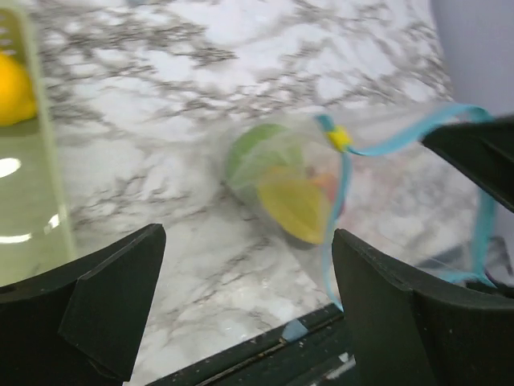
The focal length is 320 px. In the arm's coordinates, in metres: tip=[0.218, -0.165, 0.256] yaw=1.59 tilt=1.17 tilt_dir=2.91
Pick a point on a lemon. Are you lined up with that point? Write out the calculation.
Lemon: pixel (18, 108)
Where the gripper would land if lowered vertically: (148, 255)
Offset right in the picture ~ -0.129 m
Offset up in the picture ~ 0.122 m
Picture right, in the arm's axes = (cos(yaw), sin(yaw)) = (cos(1.59), sin(1.59)) = (-0.019, 1.000)
Picture up, in the arm's axes = (-sin(yaw), cos(yaw)) = (-1.000, -0.019)
Move = offset right * picture right + offset up * picture up = -0.129 * (-0.019, 1.000) + 0.122 * (-1.000, -0.019) = (-0.120, -0.131) m
Goal = tip + move = (0.218, -0.165) + (-0.120, -0.131) = (0.098, -0.296) m
Distance to move = sqrt((-0.120)**2 + (-0.131)**2) = 0.178 m
Lined up (within 0.02 m)? 0.178 >= 0.02, so no
